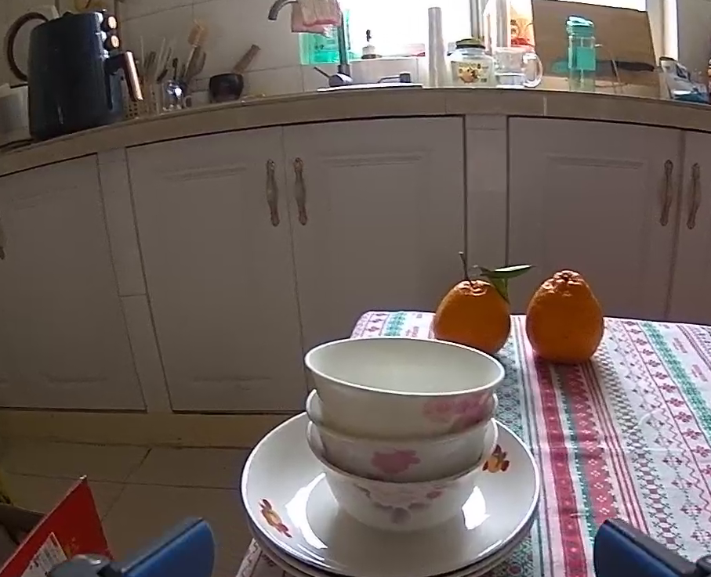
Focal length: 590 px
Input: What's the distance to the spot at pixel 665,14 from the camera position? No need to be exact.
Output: 144 centimetres
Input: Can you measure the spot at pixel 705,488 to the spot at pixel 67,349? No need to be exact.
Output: 148 centimetres
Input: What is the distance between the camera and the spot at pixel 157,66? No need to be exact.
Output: 157 centimetres
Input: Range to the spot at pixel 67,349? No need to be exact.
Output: 142 centimetres
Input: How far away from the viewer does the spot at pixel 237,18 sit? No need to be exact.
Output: 156 centimetres
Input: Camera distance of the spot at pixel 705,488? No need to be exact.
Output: 35 centimetres
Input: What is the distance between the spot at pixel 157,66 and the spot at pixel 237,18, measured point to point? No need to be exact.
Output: 26 centimetres
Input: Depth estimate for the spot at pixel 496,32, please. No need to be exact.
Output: 147 centimetres
